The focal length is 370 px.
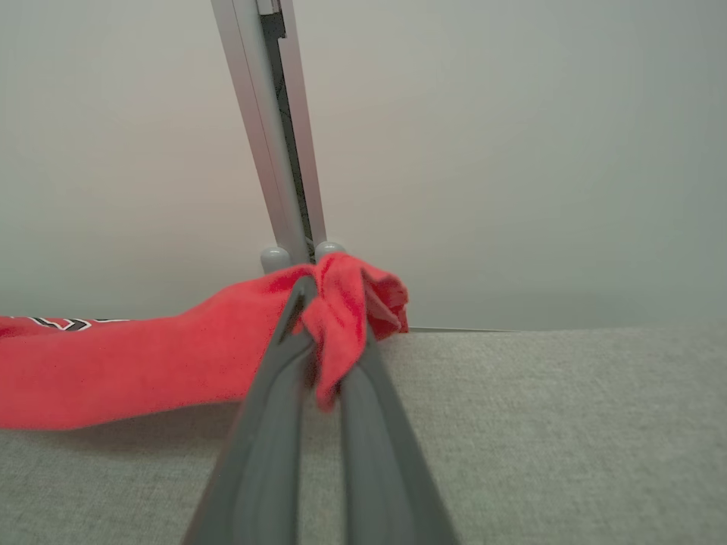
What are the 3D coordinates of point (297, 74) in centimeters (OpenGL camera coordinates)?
(-6.2, 18.6, -33.8)

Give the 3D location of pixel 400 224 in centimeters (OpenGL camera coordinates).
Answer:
(4.2, 5.7, -44.3)

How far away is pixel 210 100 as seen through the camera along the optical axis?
34.6cm

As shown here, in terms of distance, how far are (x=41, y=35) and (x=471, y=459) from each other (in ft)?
1.585

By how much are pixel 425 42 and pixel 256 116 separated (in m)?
0.172

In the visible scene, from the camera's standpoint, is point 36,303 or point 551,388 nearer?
point 551,388

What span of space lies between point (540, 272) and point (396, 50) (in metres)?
0.314

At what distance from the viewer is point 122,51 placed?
1.036 ft

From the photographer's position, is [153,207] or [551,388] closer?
[551,388]

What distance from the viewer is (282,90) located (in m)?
0.350

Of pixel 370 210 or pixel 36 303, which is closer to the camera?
pixel 370 210

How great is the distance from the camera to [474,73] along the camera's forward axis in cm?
33.4

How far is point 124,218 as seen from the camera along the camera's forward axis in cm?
43.3

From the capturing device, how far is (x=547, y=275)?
0.484m

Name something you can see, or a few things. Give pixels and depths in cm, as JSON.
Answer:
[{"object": "metal post", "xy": [277, 129], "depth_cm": 37.5}]

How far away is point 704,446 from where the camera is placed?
0.554ft

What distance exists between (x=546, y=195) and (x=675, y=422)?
28.0 centimetres

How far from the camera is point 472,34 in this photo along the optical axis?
0.314 metres
